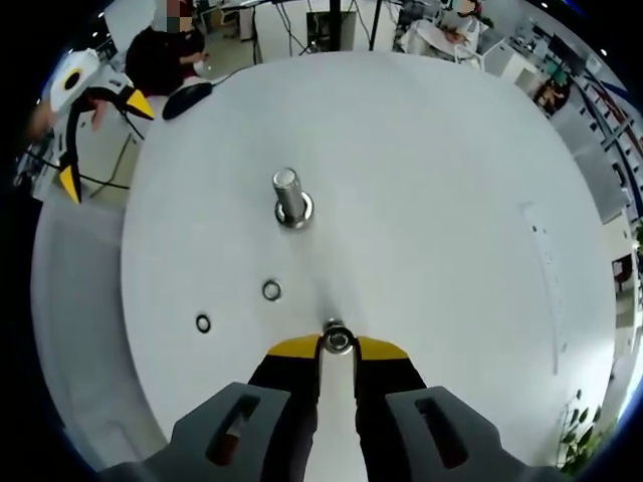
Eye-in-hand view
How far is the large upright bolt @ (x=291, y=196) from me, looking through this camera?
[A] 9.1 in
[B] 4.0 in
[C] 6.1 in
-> [C] 6.1 in
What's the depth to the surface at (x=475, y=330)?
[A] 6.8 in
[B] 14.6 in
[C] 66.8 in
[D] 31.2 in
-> [A] 6.8 in
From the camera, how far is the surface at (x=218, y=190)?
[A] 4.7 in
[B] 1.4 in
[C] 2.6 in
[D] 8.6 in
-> [D] 8.6 in
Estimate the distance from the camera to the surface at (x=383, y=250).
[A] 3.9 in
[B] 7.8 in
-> [B] 7.8 in
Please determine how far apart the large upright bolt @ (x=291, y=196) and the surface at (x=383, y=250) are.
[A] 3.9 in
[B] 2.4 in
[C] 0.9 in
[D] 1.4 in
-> [A] 3.9 in
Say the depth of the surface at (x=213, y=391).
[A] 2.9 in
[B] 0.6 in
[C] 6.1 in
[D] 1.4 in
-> [C] 6.1 in
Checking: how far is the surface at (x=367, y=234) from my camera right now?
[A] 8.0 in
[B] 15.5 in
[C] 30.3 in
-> [A] 8.0 in
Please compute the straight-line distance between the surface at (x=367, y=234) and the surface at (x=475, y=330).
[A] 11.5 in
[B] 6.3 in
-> [B] 6.3 in
